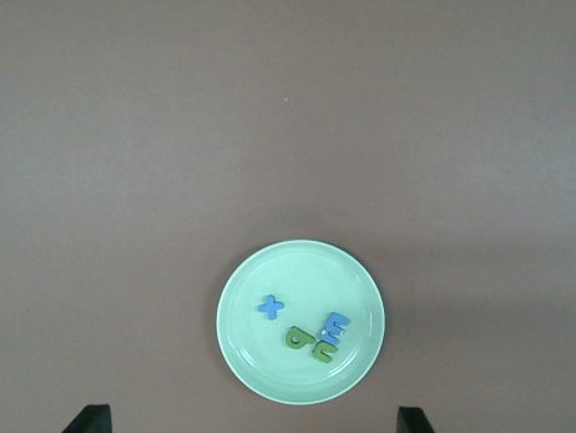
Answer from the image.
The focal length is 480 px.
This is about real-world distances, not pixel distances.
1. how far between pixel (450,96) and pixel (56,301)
Looks like 540 mm.
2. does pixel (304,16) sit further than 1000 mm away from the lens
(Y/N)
N
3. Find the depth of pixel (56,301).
About 583 mm from the camera.
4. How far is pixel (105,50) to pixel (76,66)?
Just about 39 mm.
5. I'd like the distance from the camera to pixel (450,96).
Close to 591 mm.
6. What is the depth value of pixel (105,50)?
Pixel (105,50) sits about 578 mm away.
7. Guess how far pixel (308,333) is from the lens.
Depth: 588 mm.
